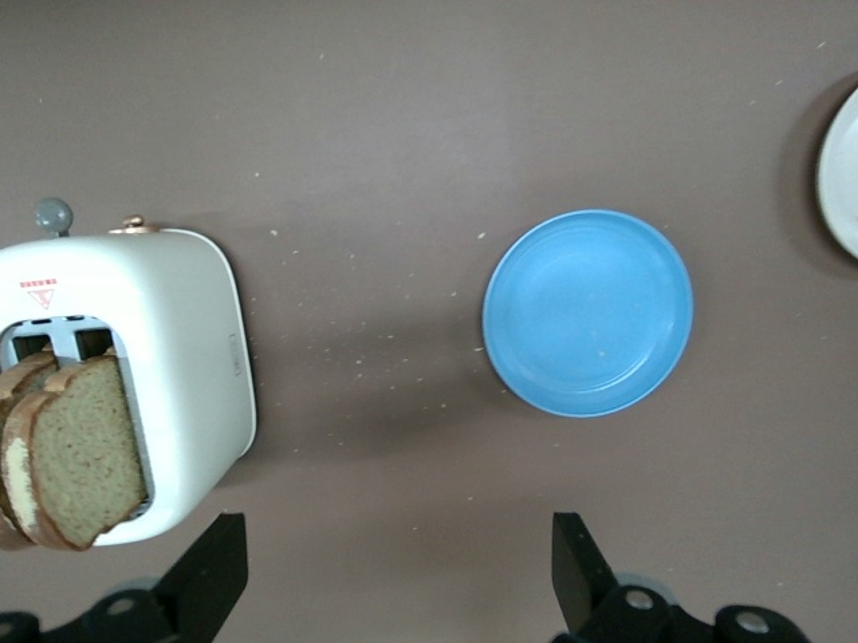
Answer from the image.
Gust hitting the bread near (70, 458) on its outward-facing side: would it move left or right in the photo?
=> right
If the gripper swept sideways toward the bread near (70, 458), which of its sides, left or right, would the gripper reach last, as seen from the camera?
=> left
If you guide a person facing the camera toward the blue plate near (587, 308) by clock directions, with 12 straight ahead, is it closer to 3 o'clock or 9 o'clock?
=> 9 o'clock
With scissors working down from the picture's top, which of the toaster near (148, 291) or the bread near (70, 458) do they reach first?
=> the toaster
